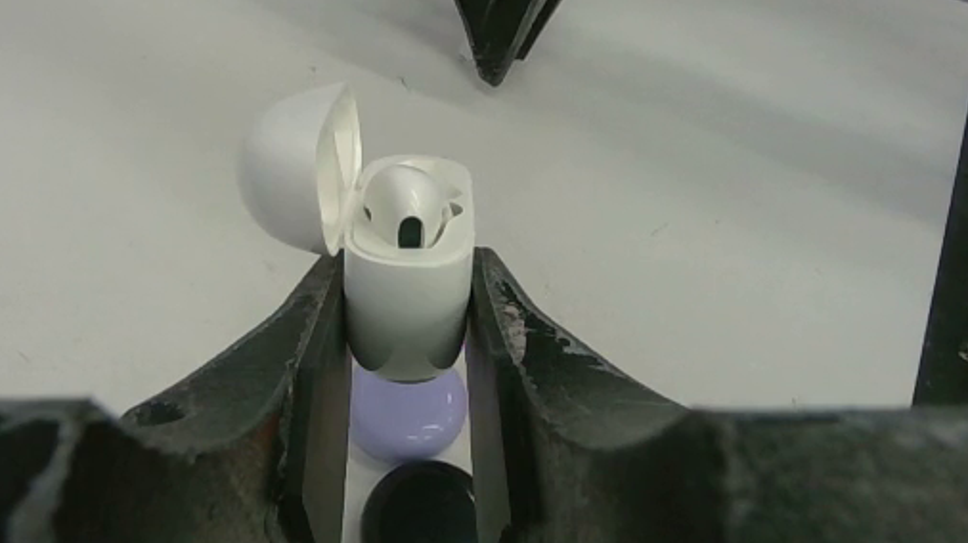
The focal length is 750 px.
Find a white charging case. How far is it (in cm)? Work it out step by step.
Position in the image: (305, 178)
Opposite edges: (291, 97), (462, 335)
Size in pixels = √((462 - 291)² + (335 - 97)²) = 293 px
Physical size ≈ 4.7 cm
Depth = focal length · physical size / size in pixels = 750 · 4.7 / 293 = 12.0 cm
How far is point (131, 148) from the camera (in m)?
0.410
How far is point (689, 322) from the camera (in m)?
0.347
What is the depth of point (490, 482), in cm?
10.0
